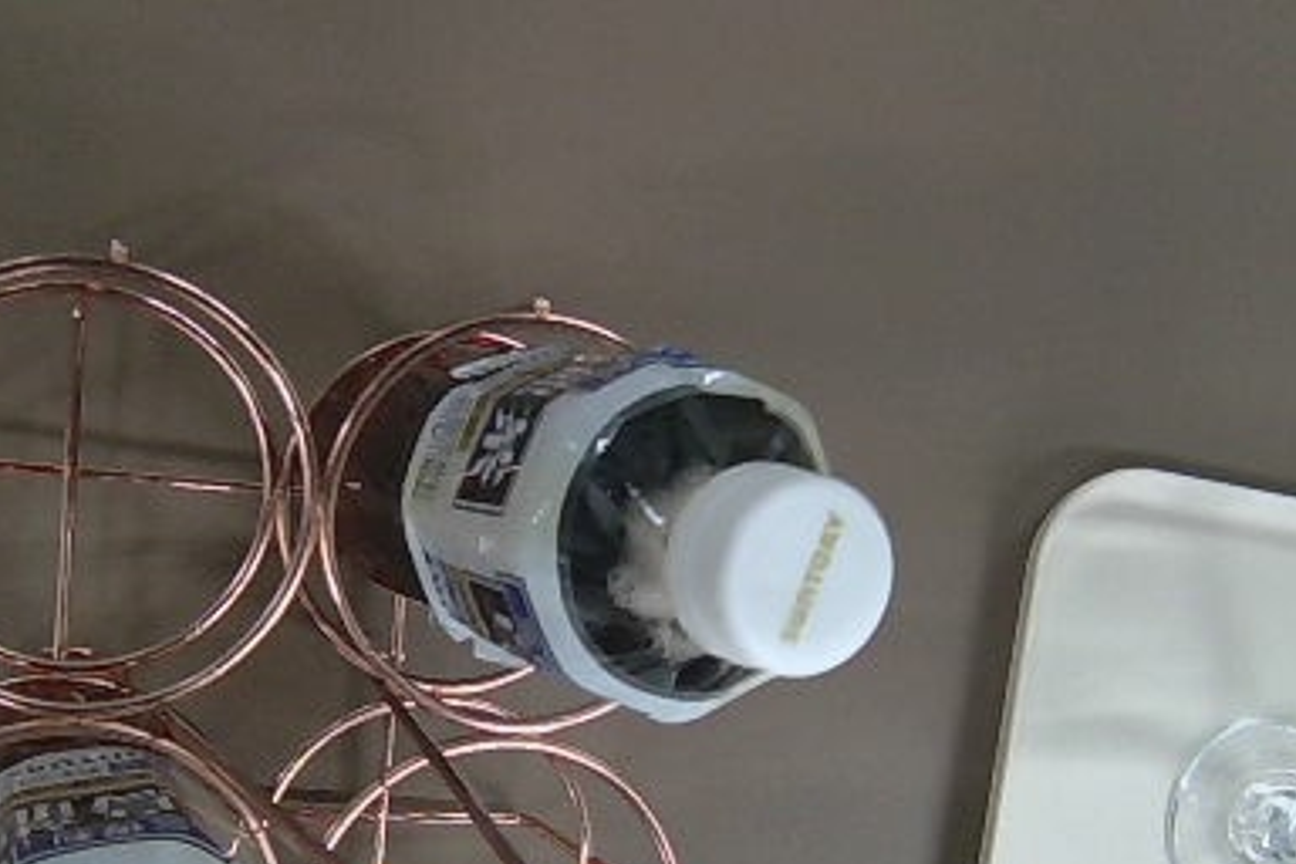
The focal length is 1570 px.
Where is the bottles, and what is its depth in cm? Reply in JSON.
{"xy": [774, 561], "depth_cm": 25.0}
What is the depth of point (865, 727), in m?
0.476
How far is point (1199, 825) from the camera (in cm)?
50.1
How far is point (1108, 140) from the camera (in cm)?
47.8
